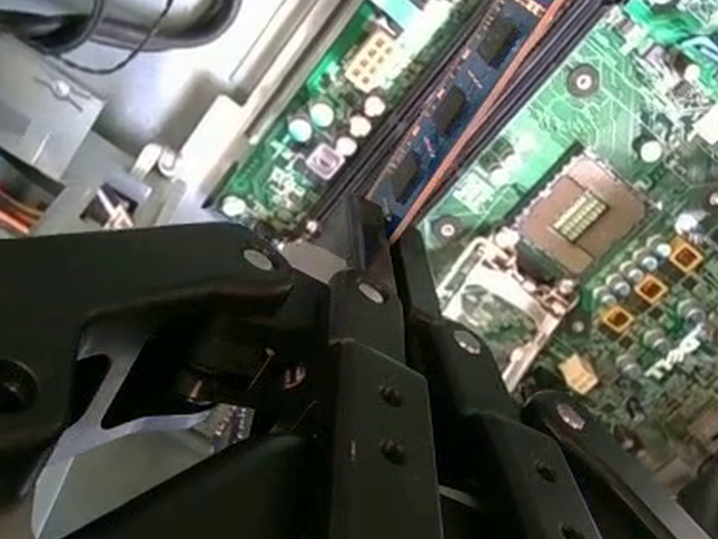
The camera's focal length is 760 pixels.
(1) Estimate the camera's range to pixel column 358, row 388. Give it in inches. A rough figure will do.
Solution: 3 in.
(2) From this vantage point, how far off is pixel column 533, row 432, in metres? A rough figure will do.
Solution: 0.10 m.
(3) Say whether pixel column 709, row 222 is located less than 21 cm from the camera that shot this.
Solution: No.
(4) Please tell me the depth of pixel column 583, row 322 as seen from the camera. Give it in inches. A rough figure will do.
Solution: 13 in.
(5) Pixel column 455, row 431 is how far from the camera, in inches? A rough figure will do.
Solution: 4 in.
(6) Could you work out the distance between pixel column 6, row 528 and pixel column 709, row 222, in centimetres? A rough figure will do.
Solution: 30 cm.
